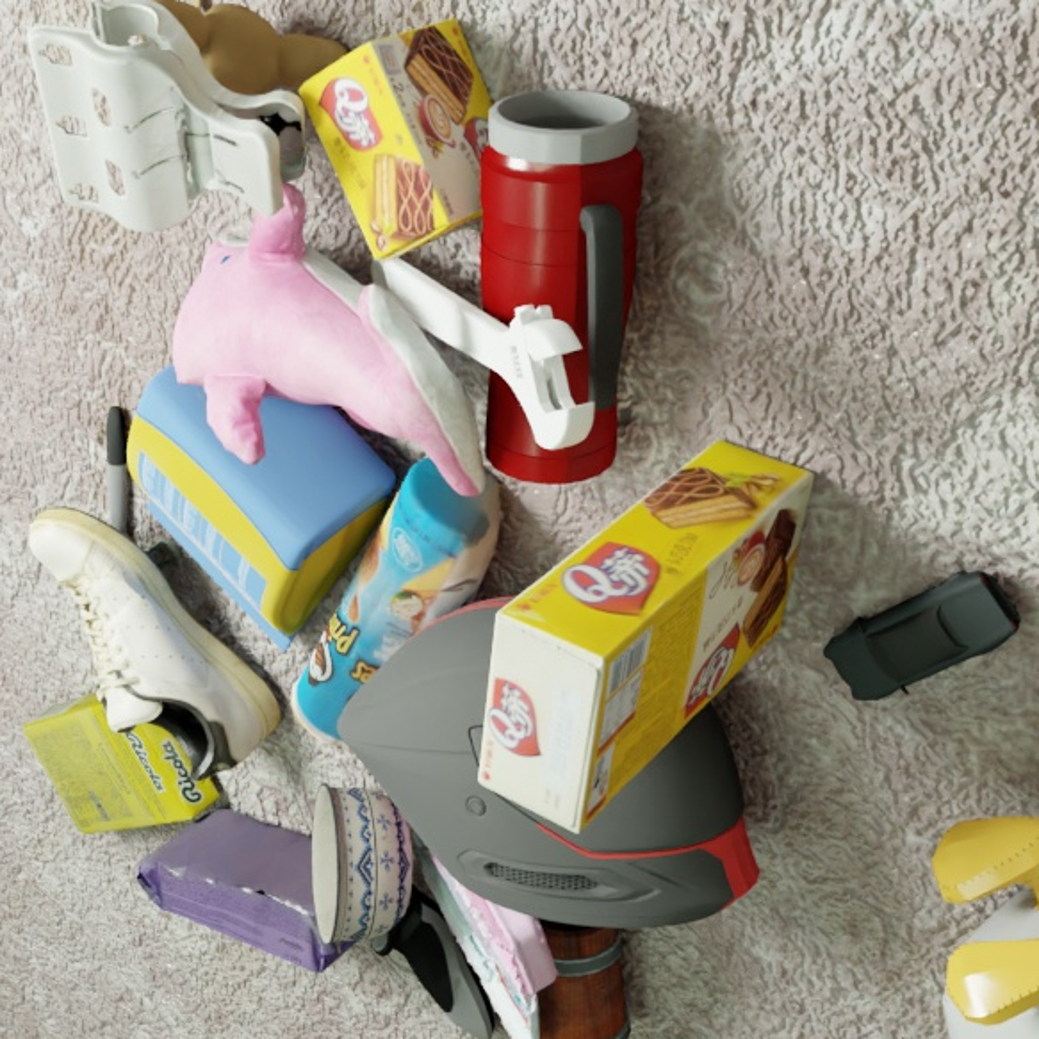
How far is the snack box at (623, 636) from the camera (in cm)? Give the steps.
Edge pixels: (479, 782), (796, 465)
Physical span ≈ 23.4 cm
Span in the image = √((796 − 479)² + (782 − 465)²) = 448 px
Focal length ≈ 1640 px
Distance = focal length × physical span / span in the image = 1640 × 23.4 / 448 = 85.7 cm
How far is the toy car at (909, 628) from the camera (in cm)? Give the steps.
Edge pixels: (837, 672), (1007, 596)
Physical span ≈ 10.0 cm
Span in the image = √((1007 − 837)² + (672 − 596)²) = 186 px
Distance = focal length × physical span / span in the image = 1640 × 10.0 / 186 = 88.2 cm
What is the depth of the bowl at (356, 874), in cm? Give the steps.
Edge pixels: (359, 787), (359, 942)
Physical span ≈ 11.1 cm
Span in the image = 942 − 787 = 155 px
Distance = focal length × physical span / span in the image = 1640 × 11.1 / 155 = 117.4 cm
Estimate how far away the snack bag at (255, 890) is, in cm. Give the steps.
Edge pixels: (142, 860), (350, 946)
Physical span ≈ 17.7 cm
Span in the image = √((350 − 142)² + (946 − 860)²) = 225 px
Distance = focal length × physical span / span in the image = 1640 × 17.7 / 225 = 129.0 cm
